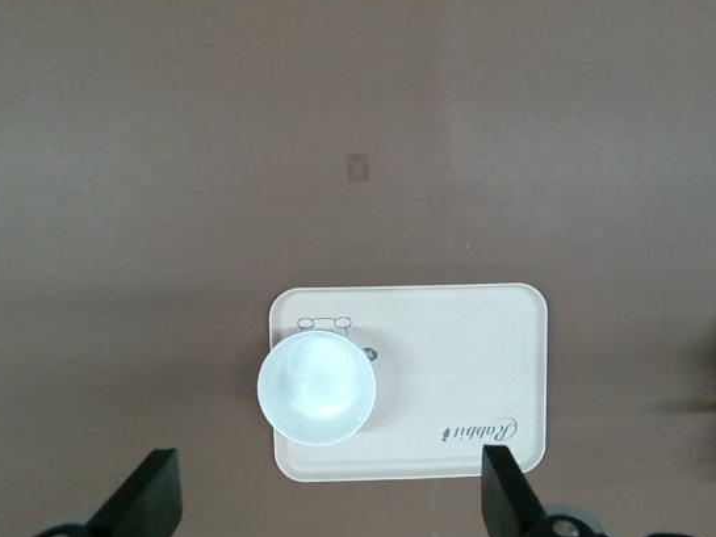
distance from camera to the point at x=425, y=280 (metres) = 0.56
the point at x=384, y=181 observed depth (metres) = 0.55
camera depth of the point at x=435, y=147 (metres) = 0.55
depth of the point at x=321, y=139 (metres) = 0.55
